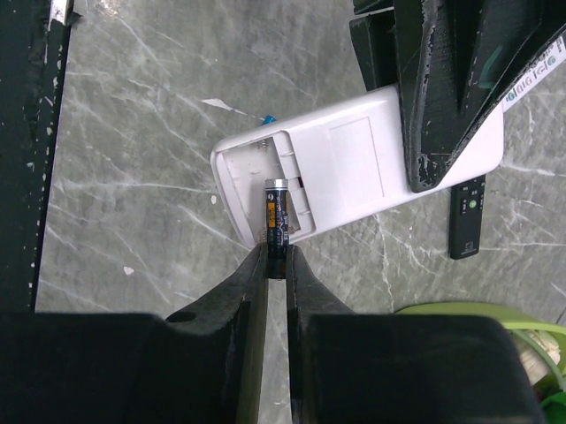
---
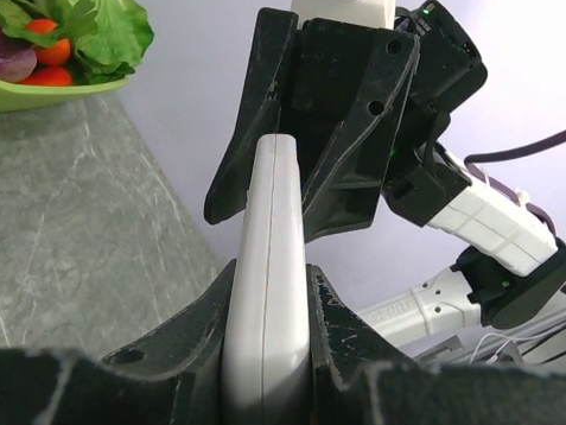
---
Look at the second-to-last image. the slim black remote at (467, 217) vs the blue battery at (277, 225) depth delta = 0.263 m.
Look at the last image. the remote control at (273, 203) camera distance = 0.131 m.
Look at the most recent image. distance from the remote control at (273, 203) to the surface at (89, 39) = 0.522 m.
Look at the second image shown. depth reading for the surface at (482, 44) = 0.778 m.
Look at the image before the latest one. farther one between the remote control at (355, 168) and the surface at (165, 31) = The surface at (165, 31).
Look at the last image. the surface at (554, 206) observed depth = 0.836 m.
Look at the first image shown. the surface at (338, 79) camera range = 0.321 m.
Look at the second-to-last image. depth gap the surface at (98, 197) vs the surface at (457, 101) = 0.159 m.
